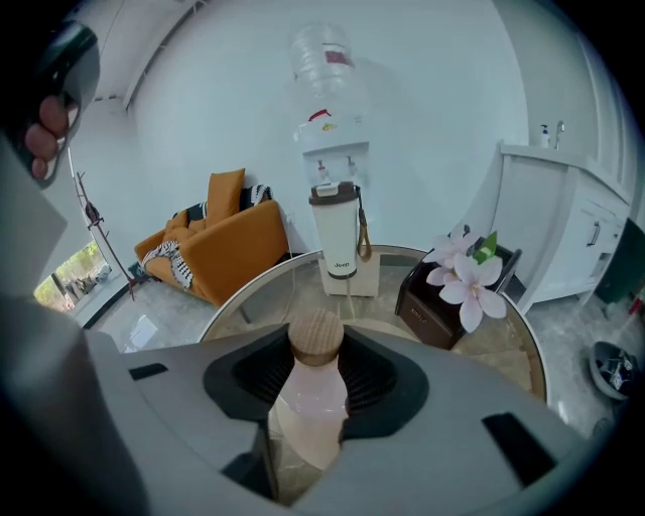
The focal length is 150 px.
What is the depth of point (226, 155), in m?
0.908
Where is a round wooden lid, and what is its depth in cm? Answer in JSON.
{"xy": [316, 336], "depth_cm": 9.0}
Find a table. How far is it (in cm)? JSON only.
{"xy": [242, 301], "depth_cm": 32.8}
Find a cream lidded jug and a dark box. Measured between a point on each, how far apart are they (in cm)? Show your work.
Cream lidded jug: pixel (336, 237), depth ≈ 26.6 cm
Dark box: pixel (432, 308), depth ≈ 15.0 cm
Offset across the image ≈ 14.2 cm
Depth offset = 26.6 - 15.0 = 11.6 cm
Distance = sqrt(offset across the image^2 + depth offset^2) = sqrt(14.2^2 + 11.6^2) = 18.3 cm
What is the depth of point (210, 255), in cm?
57.9
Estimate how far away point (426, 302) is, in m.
0.159
